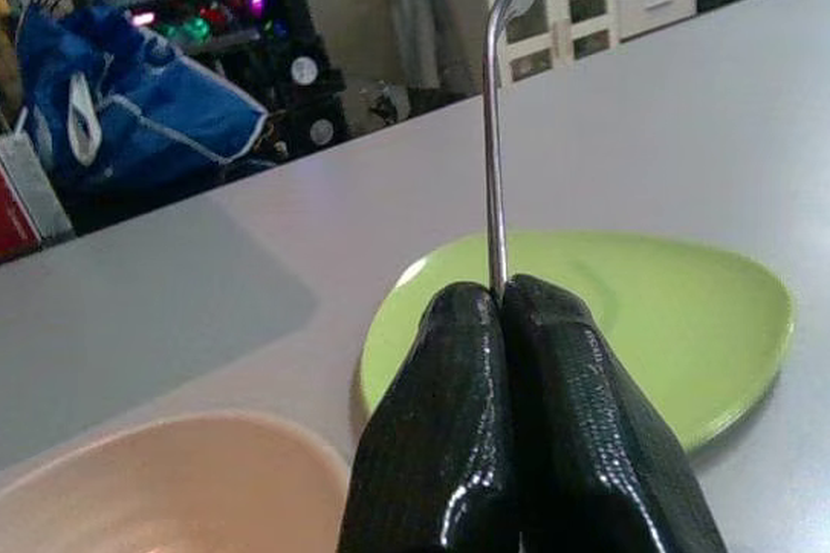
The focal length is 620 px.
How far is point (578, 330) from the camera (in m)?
0.07
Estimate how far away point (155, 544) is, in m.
0.22
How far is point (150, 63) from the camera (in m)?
0.79
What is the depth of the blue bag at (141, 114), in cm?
80.0
